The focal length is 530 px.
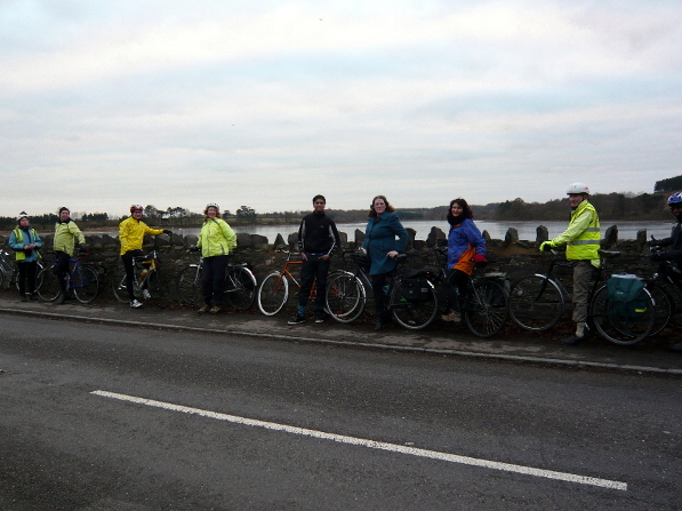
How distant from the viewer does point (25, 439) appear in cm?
458

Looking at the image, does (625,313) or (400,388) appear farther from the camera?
(625,313)

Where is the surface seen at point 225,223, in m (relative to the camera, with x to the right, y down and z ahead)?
(-2.30, -0.64, 10.64)

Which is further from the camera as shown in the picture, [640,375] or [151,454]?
[640,375]

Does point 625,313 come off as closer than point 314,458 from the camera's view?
No

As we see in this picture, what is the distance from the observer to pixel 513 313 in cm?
854

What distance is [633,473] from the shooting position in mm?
3789

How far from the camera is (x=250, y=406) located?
17.5 ft

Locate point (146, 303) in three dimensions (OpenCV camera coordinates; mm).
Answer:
(-4463, 1103, 12309)

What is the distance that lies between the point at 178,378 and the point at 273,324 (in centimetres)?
353

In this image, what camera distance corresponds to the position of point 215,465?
403 centimetres

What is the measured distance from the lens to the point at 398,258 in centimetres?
879

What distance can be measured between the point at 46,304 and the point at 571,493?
12.7 metres

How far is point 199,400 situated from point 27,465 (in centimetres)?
171

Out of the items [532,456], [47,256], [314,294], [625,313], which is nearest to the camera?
[532,456]

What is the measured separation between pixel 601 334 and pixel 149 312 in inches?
343

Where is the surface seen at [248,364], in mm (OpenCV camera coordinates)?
(-1216, 1428, 7028)

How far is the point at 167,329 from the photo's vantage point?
382 inches

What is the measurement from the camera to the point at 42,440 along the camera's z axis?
455 centimetres

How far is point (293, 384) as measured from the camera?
19.9 feet

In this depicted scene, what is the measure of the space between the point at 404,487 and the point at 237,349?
475cm

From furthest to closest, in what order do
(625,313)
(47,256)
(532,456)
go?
(47,256), (625,313), (532,456)

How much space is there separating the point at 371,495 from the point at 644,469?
2.03 meters
